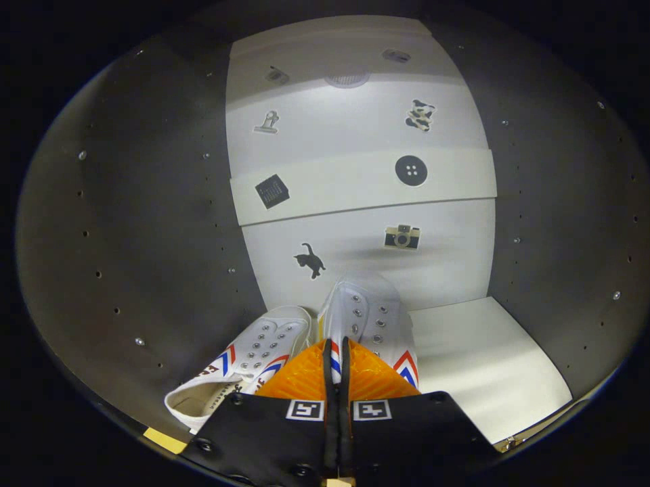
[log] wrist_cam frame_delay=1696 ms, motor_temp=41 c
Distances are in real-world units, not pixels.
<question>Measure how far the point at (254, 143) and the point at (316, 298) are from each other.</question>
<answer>26.0 centimetres.</answer>
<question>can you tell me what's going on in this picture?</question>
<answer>a wide-angle view from a gripper shows its orange fingers at a pair of white sneakers, with pale panels covered in small pictures like a cat, a camera and a button behind them.</answer>
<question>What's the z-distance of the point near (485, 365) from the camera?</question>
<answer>14.3 centimetres.</answer>
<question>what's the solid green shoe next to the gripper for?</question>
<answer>the shoes there are white, with red and blue stripes, not green.</answer>
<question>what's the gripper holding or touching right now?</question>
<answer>it seems to be at the white sneakers, though it's hard to tell if it's actually gripping one.</answer>
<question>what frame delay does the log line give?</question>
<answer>the log gives a frame delay of 1696 ms.</answer>
